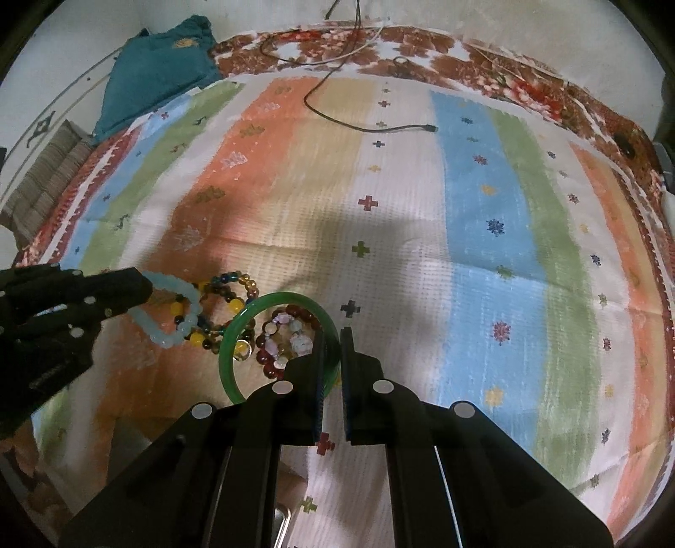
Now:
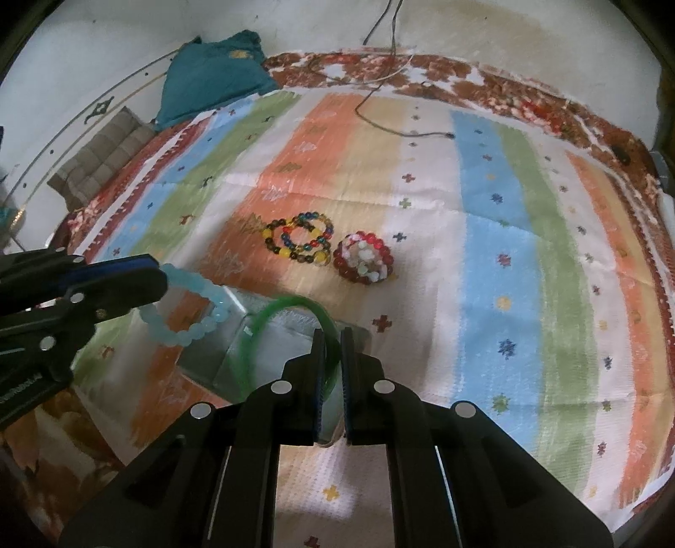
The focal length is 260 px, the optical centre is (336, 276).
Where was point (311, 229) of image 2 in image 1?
[229, 298]
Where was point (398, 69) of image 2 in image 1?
[365, 43]
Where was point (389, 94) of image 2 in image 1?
[352, 74]
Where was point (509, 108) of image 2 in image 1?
[502, 89]
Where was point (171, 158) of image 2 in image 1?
[101, 181]
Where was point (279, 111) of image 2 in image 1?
[215, 108]
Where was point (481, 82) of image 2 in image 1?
[467, 58]
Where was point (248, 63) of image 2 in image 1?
[192, 51]
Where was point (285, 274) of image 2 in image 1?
[201, 369]
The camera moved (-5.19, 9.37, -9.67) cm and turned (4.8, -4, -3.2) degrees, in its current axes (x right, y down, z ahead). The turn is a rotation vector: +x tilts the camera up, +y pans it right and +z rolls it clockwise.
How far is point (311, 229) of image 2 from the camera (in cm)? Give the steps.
In image 1: (229, 298)
Lens distortion: too large to triangulate
Estimated depth ≈ 32.4 cm
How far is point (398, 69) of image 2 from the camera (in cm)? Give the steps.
In image 1: (365, 43)
Lens distortion: too large to triangulate
Estimated depth ≈ 61.3 cm
